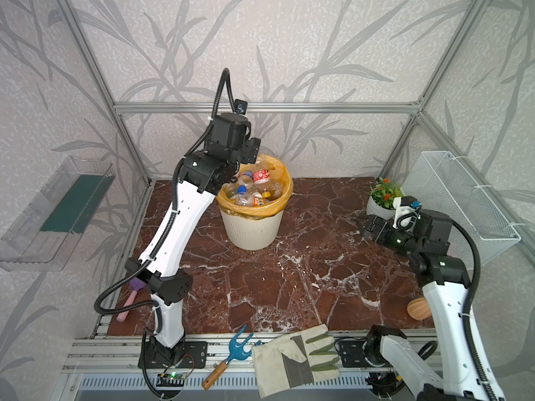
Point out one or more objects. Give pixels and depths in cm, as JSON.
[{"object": "beige green work glove", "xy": [310, 355], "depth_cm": 74.0}]
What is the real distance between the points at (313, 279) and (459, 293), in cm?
49.5
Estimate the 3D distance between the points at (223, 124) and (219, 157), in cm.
6.9
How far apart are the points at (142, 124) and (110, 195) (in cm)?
31.9
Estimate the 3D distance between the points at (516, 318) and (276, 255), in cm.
68.2
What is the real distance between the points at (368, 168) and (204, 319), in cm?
101.6
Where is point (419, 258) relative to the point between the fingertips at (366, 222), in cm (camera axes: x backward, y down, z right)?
22.6, 5.6, 0.8
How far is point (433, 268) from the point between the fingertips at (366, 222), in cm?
26.8
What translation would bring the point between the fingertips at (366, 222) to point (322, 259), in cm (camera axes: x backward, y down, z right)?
-21.8, 16.5, -7.2
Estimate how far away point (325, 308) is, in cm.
84.2
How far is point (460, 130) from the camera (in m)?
0.81
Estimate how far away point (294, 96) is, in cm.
95.0
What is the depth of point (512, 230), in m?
0.61
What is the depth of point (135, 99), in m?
0.95
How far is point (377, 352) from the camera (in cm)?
65.5
